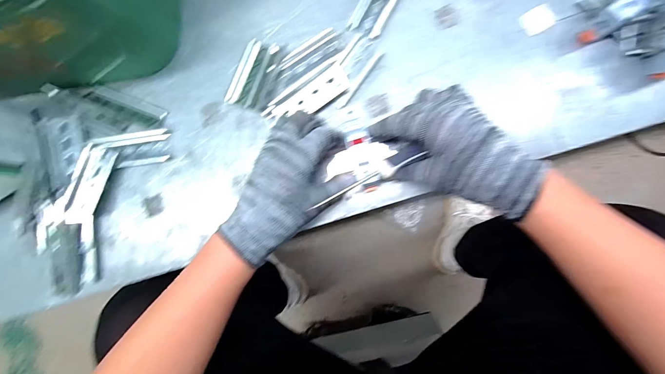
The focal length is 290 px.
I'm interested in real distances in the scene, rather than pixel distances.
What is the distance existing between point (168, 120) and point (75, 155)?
0.119 m

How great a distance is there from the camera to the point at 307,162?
0.259 metres

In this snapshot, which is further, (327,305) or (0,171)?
(327,305)

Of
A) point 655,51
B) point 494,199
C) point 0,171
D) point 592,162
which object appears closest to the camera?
point 494,199

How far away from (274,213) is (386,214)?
20.36 inches

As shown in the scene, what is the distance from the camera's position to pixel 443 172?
0.845 feet

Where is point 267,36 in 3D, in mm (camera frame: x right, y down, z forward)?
(-76, -176, 336)

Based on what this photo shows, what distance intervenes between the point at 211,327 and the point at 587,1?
0.484 meters

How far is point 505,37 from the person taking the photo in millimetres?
306

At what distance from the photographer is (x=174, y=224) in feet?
1.109

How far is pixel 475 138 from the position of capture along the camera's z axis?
0.240 metres

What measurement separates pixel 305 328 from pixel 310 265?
15.3cm

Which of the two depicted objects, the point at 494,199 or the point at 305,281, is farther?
the point at 305,281

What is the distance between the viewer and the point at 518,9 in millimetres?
304

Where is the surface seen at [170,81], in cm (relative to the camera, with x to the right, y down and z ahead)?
(-19.7, -12.9, 35.2)

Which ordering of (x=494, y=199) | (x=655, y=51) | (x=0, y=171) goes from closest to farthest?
(x=494, y=199) → (x=655, y=51) → (x=0, y=171)

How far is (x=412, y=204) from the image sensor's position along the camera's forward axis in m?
0.717

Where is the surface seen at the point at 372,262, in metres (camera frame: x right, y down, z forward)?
(0.105, 0.197, 0.756)

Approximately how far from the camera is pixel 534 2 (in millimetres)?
303

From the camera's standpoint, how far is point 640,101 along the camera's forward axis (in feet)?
0.961

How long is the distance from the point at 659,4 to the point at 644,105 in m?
0.093

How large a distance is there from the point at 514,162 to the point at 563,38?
169 mm

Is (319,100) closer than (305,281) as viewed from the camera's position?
Yes
